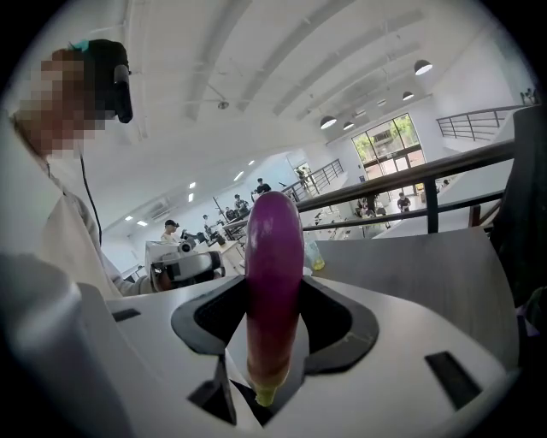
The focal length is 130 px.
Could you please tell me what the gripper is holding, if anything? A purple eggplant
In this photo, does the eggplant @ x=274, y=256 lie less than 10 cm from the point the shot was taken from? Yep.
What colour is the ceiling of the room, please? White
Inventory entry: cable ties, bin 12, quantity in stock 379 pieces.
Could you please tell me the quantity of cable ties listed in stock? 379 pieces
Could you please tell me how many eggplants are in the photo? There is one eggplant.
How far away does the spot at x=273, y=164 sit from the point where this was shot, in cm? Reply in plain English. That's 515 cm.
